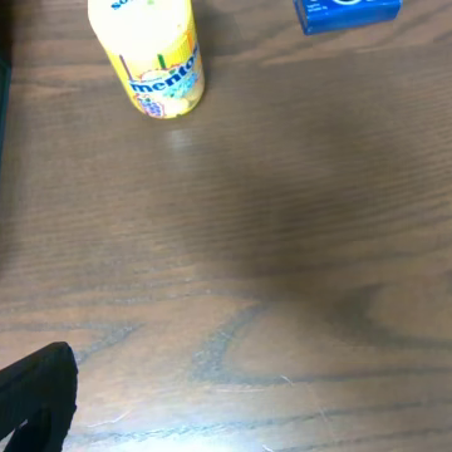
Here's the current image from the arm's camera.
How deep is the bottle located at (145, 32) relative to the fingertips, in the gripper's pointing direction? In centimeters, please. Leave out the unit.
16.9

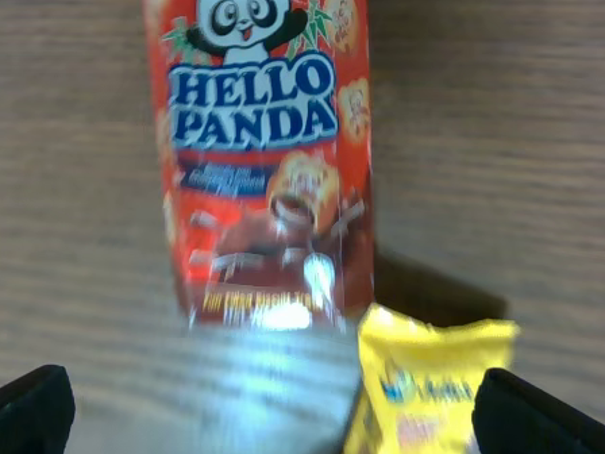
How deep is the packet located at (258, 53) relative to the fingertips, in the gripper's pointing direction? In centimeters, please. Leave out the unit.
6.4

